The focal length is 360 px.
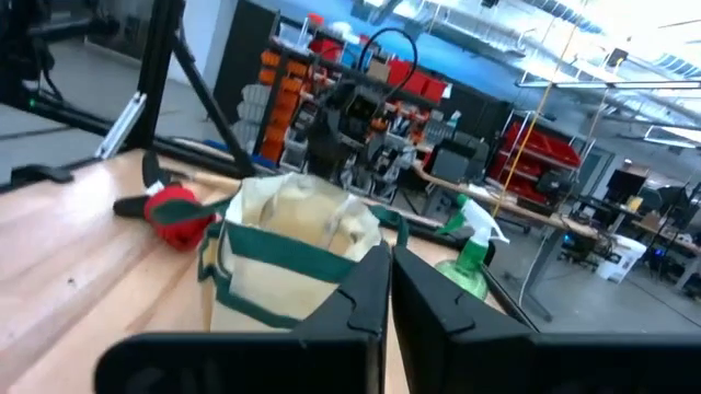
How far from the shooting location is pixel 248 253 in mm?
233

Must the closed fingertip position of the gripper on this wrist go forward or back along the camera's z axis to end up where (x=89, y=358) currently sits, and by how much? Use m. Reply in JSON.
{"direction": "forward", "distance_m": 0.154}

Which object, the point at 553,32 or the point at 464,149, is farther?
the point at 553,32

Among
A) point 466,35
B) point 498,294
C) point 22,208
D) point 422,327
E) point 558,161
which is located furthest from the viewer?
point 466,35

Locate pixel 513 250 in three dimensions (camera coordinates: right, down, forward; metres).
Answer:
(1.970, 0.627, 4.322)

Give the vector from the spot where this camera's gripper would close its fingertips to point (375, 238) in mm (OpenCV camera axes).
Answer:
(8, 14, 188)

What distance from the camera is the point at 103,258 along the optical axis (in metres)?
0.368

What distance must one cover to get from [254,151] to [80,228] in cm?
242.6

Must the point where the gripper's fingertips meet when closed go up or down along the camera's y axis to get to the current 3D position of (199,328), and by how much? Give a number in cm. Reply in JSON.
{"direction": "down", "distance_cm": 10.3}

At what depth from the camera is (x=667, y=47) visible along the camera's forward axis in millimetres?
3853

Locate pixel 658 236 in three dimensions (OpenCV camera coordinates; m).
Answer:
(4.136, 0.513, 4.727)

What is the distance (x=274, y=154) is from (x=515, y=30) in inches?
142.30

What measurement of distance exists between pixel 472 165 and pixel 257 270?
2459 mm

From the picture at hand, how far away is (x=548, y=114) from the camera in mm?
4857

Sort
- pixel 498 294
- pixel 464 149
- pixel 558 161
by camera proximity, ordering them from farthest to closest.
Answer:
pixel 558 161 → pixel 464 149 → pixel 498 294

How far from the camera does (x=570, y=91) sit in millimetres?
4760

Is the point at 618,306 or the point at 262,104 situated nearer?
the point at 262,104

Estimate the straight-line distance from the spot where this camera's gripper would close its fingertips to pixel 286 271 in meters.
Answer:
0.136

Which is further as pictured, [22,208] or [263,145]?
[263,145]

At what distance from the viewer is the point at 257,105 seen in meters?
2.717

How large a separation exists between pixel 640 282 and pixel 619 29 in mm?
3280

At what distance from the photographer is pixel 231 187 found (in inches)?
26.08

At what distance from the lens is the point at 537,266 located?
3007 millimetres

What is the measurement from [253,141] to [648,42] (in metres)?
4.392

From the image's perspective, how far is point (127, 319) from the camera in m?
0.309

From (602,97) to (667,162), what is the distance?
1192 millimetres

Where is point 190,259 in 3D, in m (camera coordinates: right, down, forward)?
(-0.195, 0.073, 0.422)
